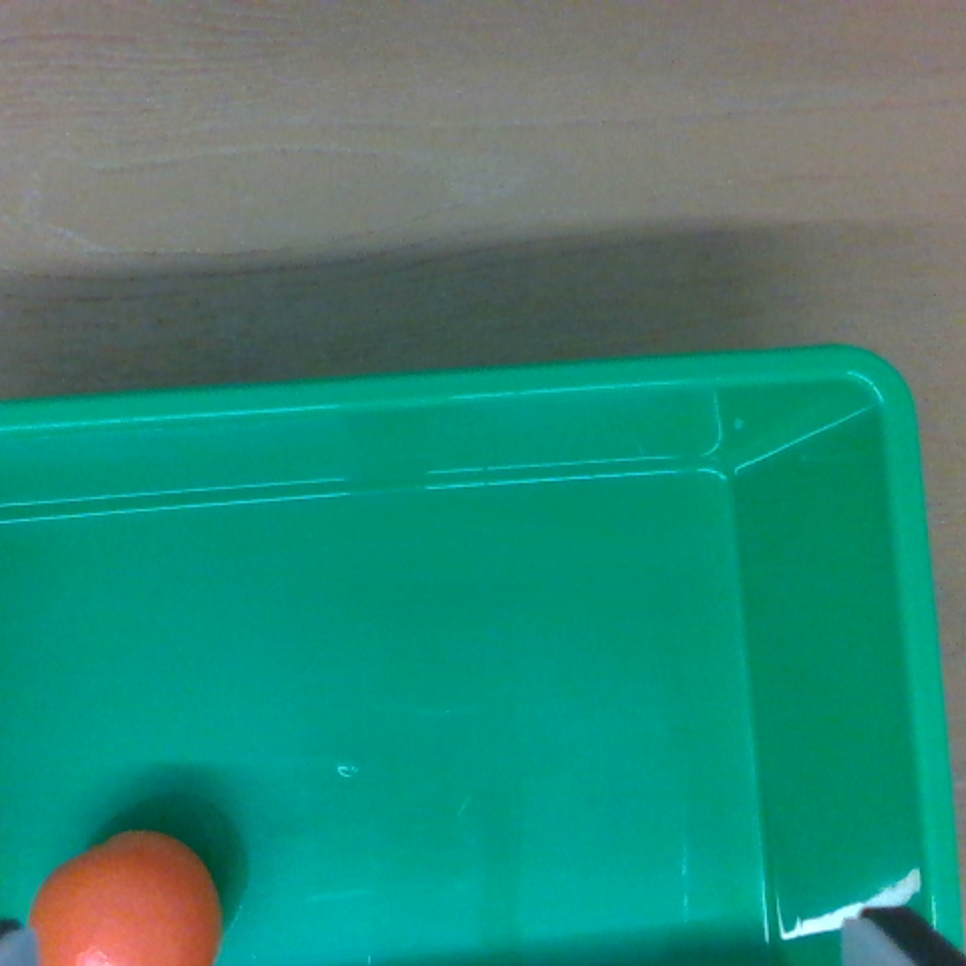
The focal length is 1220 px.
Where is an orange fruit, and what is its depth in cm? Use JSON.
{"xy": [131, 908], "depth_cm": 45.2}
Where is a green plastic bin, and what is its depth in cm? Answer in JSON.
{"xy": [401, 393], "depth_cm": 39.6}
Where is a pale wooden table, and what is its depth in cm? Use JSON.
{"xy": [401, 141], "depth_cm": 53.6}
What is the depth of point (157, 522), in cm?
52.3
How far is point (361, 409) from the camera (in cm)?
39.9
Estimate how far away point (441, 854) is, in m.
0.520
